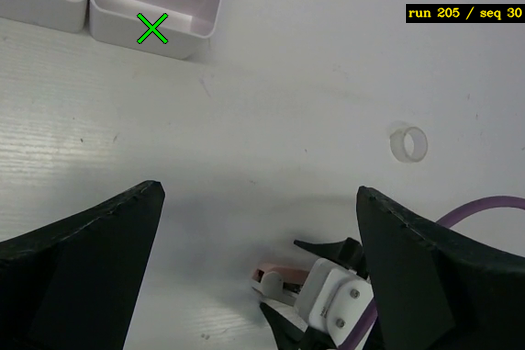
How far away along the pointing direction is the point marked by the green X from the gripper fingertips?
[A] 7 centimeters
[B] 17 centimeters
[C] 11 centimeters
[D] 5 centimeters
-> B
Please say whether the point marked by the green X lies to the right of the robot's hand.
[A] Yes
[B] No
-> B
